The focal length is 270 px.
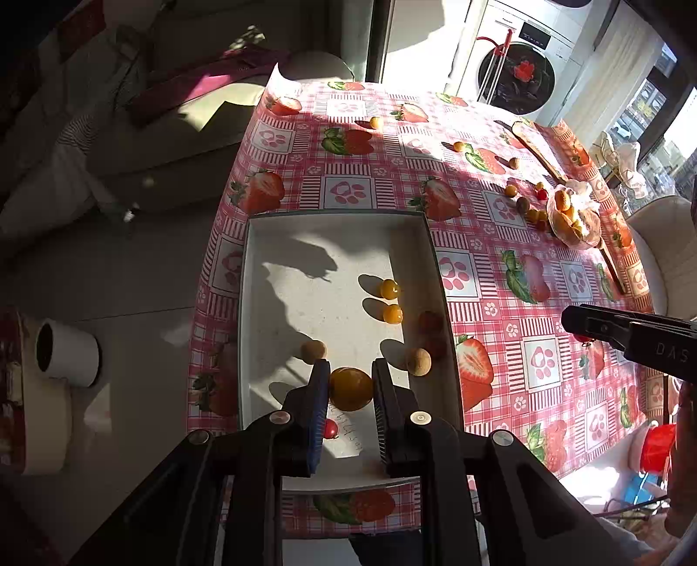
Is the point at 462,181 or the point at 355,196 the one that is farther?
the point at 462,181

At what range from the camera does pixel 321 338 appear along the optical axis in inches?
10.89

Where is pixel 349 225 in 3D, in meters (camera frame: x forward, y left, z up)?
(0.319, 0.003, 0.087)

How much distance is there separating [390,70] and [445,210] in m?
0.813

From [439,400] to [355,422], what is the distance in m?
0.093

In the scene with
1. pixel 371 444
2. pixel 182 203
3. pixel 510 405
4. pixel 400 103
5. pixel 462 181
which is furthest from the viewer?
pixel 182 203

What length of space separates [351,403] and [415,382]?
0.174 meters

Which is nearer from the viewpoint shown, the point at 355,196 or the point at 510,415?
the point at 510,415

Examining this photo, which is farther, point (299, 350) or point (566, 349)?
point (566, 349)

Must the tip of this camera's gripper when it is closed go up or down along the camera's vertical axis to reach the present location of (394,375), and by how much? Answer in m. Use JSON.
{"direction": "down", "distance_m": 0.047}

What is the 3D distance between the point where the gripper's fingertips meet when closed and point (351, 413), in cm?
14.6

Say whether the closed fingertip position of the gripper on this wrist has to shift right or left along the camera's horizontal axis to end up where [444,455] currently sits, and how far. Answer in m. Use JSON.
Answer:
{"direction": "right", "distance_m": 0.026}

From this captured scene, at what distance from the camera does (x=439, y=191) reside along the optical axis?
0.366 metres

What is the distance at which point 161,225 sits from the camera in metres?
0.955

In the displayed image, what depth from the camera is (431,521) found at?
43 mm

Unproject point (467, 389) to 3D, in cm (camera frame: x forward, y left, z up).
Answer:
(27.1, -13.1, -10.4)

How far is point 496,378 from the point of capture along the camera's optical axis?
0.277 metres

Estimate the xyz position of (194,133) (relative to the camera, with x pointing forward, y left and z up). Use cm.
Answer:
(59.9, 47.4, 49.6)

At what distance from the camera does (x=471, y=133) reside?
1.451ft

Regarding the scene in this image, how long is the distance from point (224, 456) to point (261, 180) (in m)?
0.366

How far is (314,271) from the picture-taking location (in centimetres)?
30.3

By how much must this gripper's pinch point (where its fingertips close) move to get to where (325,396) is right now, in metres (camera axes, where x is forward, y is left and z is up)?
(-0.029, 0.010, -0.005)

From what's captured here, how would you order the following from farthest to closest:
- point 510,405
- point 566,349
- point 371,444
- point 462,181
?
1. point 462,181
2. point 566,349
3. point 510,405
4. point 371,444

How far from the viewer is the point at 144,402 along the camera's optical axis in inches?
27.80

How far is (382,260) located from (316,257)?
0.254 feet

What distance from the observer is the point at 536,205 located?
385mm

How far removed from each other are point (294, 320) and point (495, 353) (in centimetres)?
23.8
